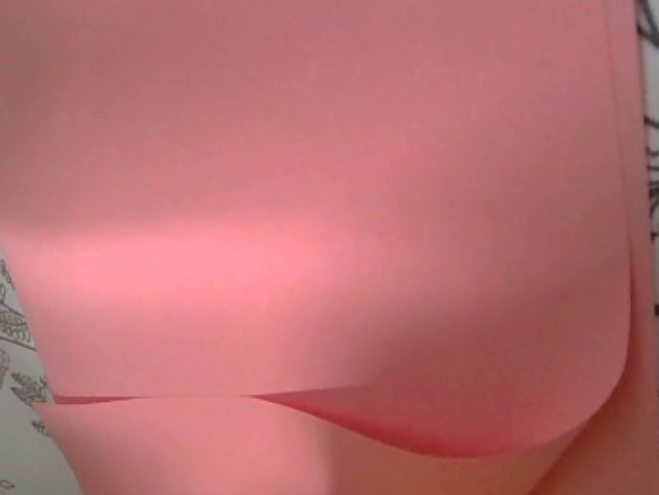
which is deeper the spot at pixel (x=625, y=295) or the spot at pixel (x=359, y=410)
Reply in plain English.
The spot at pixel (x=359, y=410) is further.
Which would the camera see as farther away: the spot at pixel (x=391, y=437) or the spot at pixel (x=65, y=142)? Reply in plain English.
The spot at pixel (x=65, y=142) is the more distant one.
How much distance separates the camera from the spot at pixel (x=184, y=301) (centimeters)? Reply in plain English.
Somewhere near 9.8cm.
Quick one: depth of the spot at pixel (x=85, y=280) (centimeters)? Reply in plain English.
Somewhere near 11.1cm.
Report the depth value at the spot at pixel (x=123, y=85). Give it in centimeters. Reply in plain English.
I'd estimate 9.5cm.
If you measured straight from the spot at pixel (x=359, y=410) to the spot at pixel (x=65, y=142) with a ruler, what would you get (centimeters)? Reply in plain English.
That's roughly 5.7cm.
